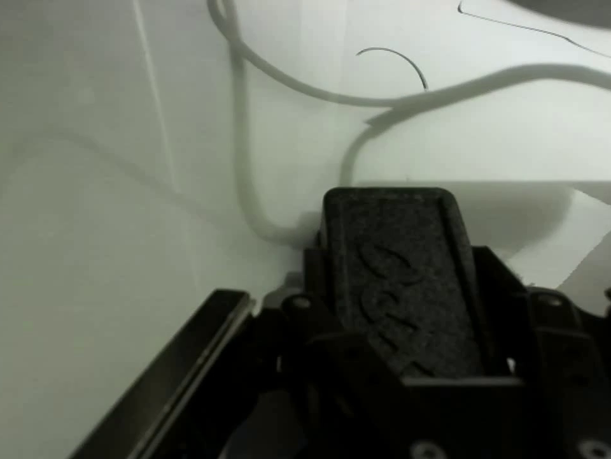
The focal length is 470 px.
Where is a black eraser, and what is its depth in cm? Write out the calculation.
Position in the image: (404, 287)
Endpoints: (330, 288), (474, 276)
Apparent size = sqrt((474 - 330)^2 + (288 - 276)^2) = 144 px
Real size ≈ 4.5 cm
Depth = focal length * real size / apparent size = 470 * 4.5 / 144 = 14.7 cm
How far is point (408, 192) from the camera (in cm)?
16.6
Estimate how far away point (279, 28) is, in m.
0.364
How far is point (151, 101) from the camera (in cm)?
30.2
